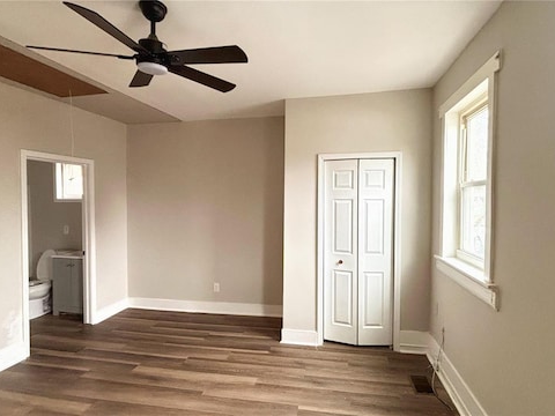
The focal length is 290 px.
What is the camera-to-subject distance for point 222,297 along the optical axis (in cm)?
416

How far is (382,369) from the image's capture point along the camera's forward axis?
8.84 feet

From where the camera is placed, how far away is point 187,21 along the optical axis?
1.87 meters

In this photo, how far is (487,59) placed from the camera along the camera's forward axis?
180cm

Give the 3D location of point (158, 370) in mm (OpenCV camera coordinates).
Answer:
(-1091, 1503, 2746)

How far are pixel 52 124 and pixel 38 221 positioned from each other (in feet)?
6.09

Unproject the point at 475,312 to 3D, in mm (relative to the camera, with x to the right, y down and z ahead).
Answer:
(1348, 711, 1926)

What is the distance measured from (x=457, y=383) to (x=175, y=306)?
3554 millimetres

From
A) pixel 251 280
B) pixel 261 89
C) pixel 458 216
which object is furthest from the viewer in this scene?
pixel 251 280

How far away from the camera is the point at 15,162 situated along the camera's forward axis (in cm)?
294

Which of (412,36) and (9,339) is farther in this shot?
(9,339)

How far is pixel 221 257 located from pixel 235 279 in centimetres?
36

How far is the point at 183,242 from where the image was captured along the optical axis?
14.0ft

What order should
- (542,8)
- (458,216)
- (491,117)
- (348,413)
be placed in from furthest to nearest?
(458,216)
(348,413)
(491,117)
(542,8)

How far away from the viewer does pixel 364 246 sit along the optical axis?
3.08 metres

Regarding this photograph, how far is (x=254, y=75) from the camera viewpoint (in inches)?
105

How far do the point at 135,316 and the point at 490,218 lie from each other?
14.0 feet

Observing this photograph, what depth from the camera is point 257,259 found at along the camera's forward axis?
159 inches

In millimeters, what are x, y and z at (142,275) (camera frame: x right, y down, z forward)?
(-1976, 998, 4386)

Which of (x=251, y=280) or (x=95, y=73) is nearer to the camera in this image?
(x=95, y=73)

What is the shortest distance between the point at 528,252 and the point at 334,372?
6.40ft

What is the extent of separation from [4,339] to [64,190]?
2.19 meters

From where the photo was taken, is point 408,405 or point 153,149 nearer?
point 408,405
